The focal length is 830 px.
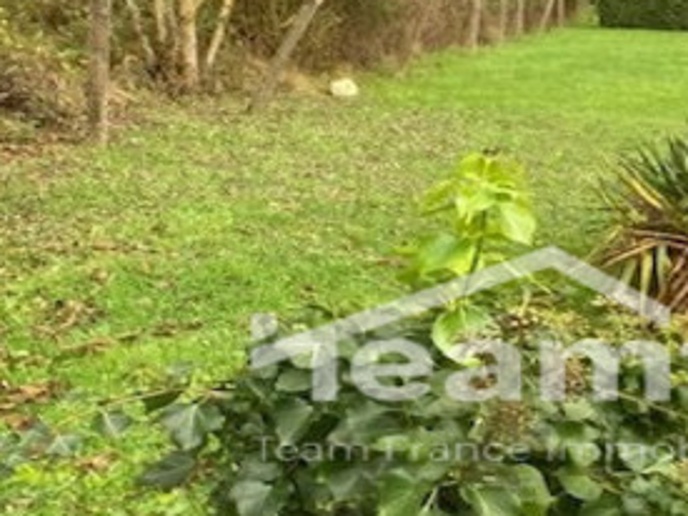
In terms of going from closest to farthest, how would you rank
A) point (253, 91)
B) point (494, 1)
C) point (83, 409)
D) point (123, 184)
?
point (83, 409) → point (123, 184) → point (253, 91) → point (494, 1)

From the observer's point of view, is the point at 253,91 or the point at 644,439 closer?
the point at 644,439

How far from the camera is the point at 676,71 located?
14616 mm

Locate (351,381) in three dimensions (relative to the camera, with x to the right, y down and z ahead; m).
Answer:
(0.02, 0.21, 1.43)

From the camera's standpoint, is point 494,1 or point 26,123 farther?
point 494,1

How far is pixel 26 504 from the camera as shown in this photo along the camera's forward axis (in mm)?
2990

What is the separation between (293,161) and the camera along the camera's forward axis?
7703 millimetres

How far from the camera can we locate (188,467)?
1.66m

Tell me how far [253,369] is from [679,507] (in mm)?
812

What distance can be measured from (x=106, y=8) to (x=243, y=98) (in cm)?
268

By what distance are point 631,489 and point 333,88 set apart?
10382 mm

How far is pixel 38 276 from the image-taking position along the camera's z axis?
4.94 meters

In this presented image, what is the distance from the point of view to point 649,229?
14.4 ft

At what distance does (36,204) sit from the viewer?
6.17 meters

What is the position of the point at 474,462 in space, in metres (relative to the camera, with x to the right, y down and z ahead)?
(0.23, 0.35, 1.39)

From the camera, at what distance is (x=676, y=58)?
652 inches

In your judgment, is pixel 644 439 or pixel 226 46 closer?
pixel 644 439

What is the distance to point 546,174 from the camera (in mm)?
7395

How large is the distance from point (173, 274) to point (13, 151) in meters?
3.19

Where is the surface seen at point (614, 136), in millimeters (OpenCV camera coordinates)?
(3088, -1385, 9164)

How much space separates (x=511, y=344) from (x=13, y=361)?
2916 mm

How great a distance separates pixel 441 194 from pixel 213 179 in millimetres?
5535

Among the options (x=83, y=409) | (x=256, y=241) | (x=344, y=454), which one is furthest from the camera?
(x=256, y=241)
